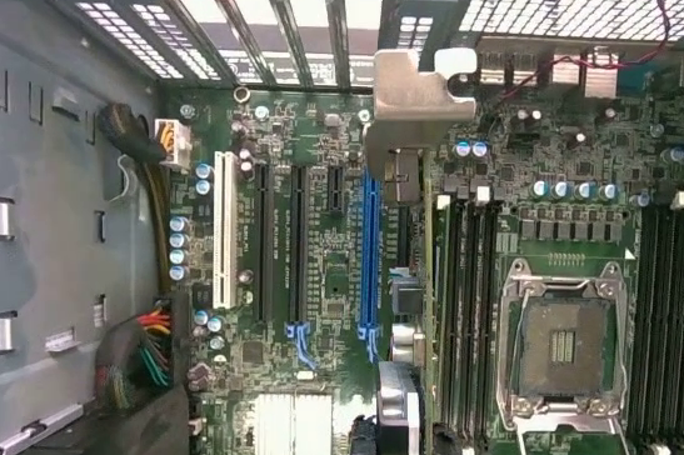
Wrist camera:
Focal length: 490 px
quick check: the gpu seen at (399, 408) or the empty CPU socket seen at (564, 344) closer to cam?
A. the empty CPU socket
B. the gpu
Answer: B.
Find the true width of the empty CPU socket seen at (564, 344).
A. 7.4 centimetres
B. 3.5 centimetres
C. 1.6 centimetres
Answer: A.
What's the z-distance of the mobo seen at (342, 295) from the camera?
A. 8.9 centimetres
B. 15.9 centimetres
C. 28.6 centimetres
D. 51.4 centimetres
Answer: C.
